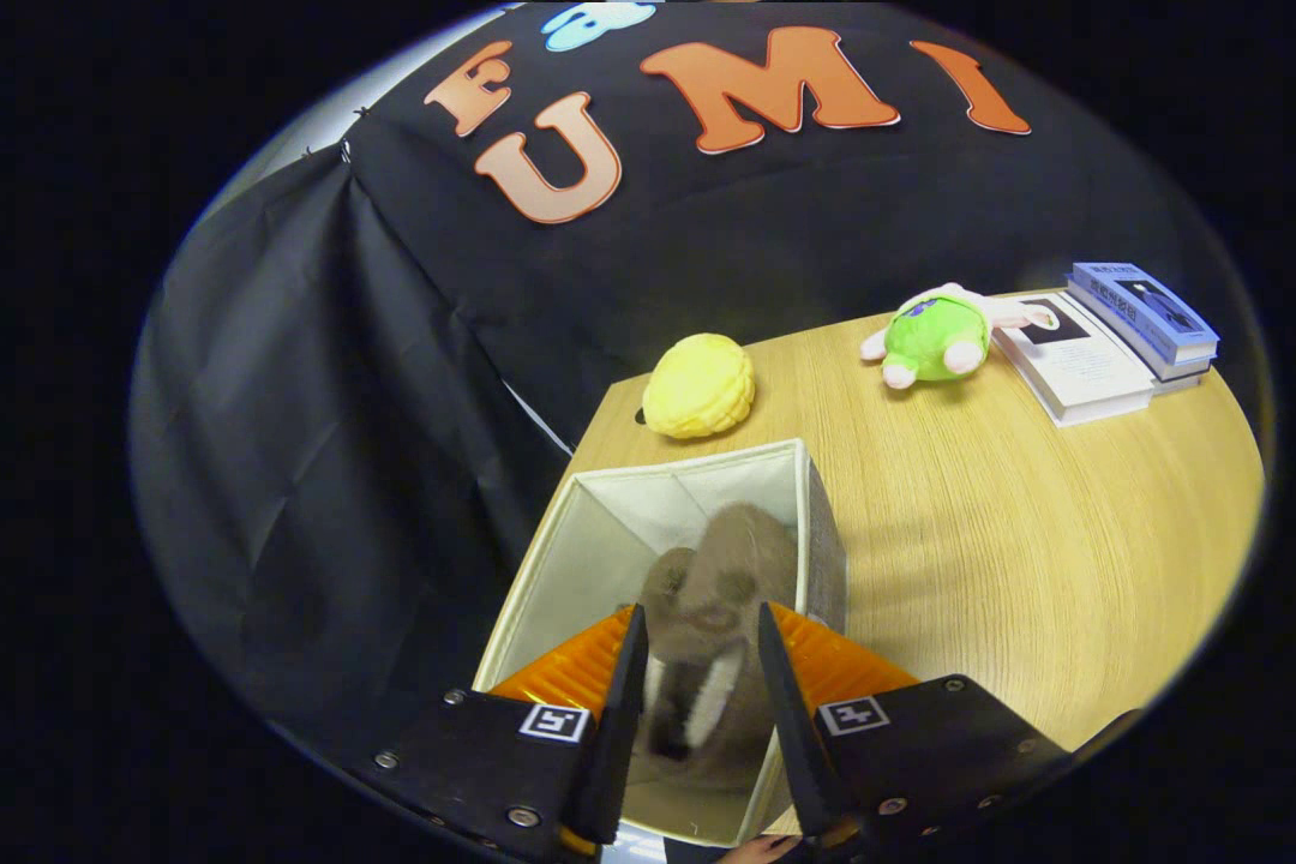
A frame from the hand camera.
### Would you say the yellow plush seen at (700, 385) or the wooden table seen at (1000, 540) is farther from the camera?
The yellow plush.

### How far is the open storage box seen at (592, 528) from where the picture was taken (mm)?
309 mm.

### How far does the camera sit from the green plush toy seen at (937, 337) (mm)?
341 mm.

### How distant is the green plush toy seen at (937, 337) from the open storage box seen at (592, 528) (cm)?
39.6 cm.

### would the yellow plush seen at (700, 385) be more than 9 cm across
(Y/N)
Y.

